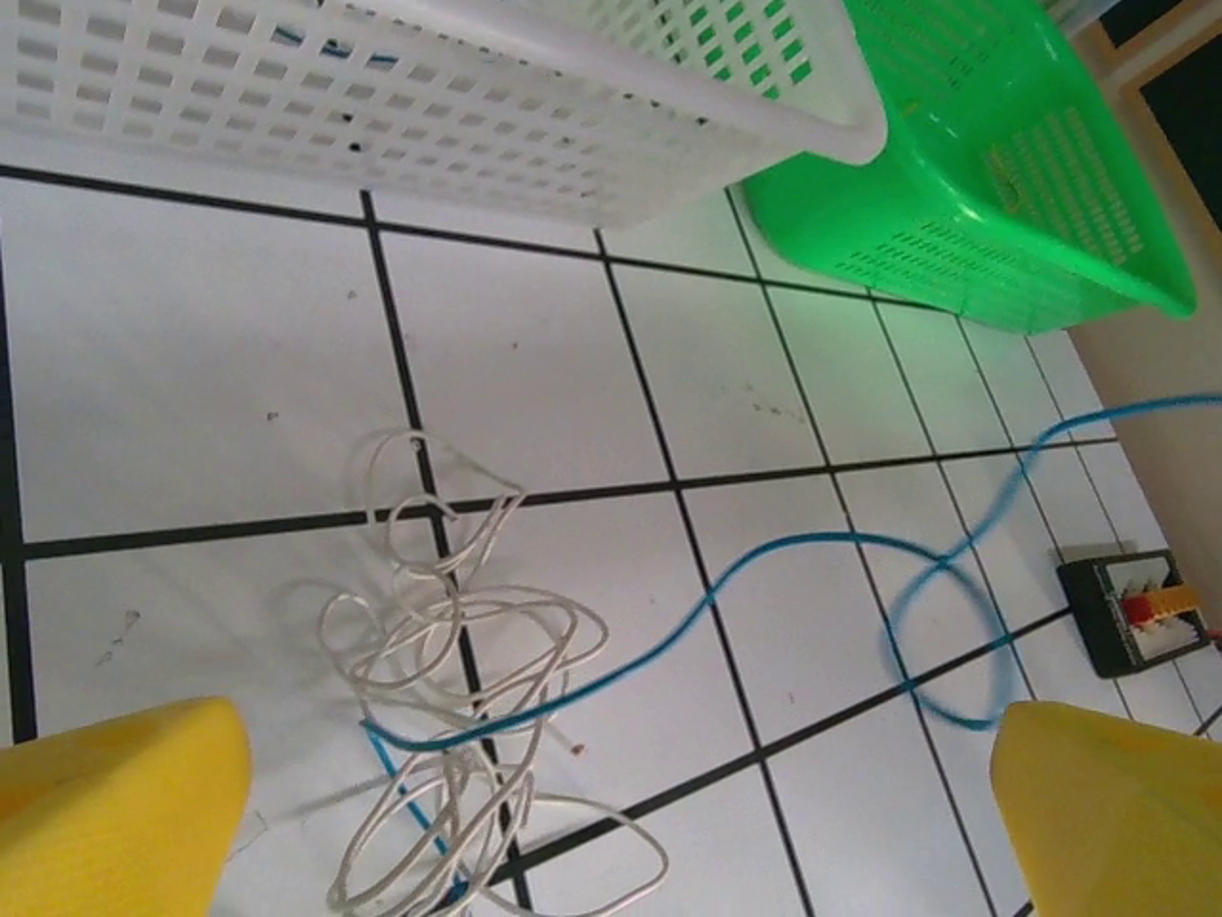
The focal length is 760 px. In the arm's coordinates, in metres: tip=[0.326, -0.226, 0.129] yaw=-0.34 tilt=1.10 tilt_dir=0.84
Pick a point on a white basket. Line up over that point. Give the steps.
White basket: at (596, 113)
Spot straight below the gripper: (320, 803)
Offset right in the picture ≈ 0.018 m
Offset up in the picture ≈ 0.170 m
Picture right, in the arm's axes = (cos(yaw), sin(yaw)) = (cos(-0.34), sin(-0.34)) = (0.943, -0.333)
Picture up, in the arm's axes = (-sin(yaw), cos(yaw)) = (0.333, 0.943)
Move = offset right × picture right + offset up × picture up = 0.018 × (0.943, -0.333) + 0.170 × (0.333, 0.943) = (0.074, 0.154) m
New position = tip + move = (0.326, -0.226) + (0.074, 0.154) = (0.400, -0.072) m
Distance to move = √(0.074² + 0.154²) = 0.171 m
Lined up already (within 0.02 m)? 0.171 ≥ 0.02, so no
